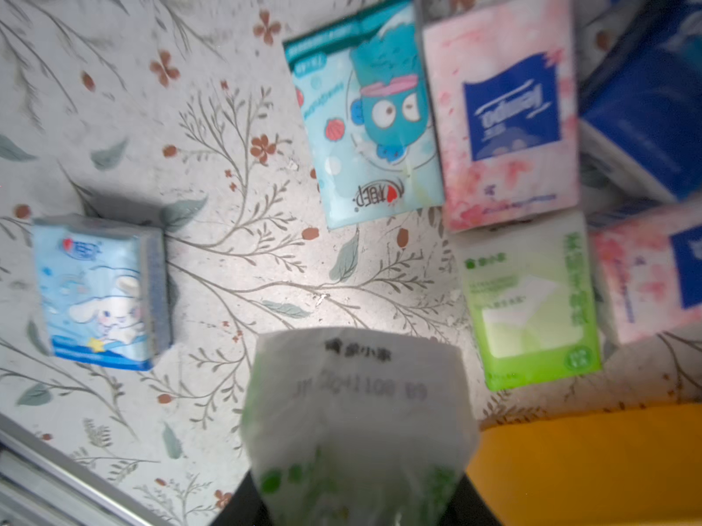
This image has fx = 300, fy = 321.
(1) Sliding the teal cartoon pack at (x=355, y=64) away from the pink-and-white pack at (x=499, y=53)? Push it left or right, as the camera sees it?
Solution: left
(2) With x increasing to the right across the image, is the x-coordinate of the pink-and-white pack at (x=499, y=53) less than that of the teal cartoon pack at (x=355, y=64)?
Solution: no
